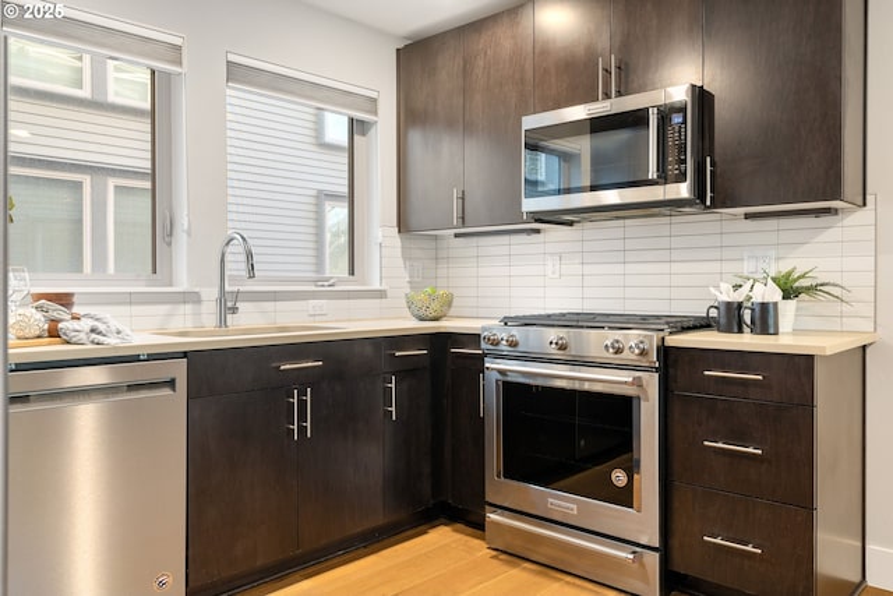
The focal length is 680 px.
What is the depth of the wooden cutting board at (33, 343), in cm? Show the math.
Endpoints: (8, 344), (64, 341)
Actual span ≈ 16.8 cm
Apparent span = √((64 - 8)² + (344 - 341)²) = 56 px
Depth = focal length × actual span / apparent span = 680 × 16.8 / 56 = 204.0 cm
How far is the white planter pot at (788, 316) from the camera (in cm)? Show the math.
Endpoints: (787, 299), (787, 333)
Actual span ≈ 12.1 cm
Apparent span = 333 - 299 = 34 px
Depth = focal length × actual span / apparent span = 680 × 12.1 / 34 = 242.0 cm
